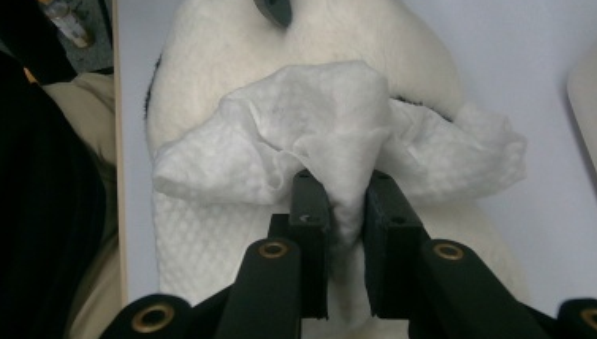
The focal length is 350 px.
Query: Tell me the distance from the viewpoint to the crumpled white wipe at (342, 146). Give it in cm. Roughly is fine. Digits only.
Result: 9
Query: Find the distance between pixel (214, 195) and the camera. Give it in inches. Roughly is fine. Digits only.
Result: 4
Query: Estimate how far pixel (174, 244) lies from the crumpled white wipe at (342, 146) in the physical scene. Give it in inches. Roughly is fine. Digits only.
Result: 3
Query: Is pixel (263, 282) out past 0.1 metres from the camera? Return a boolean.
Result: False
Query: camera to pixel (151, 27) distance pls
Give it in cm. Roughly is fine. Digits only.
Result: 29
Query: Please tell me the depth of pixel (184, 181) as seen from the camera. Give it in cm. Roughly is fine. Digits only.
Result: 9
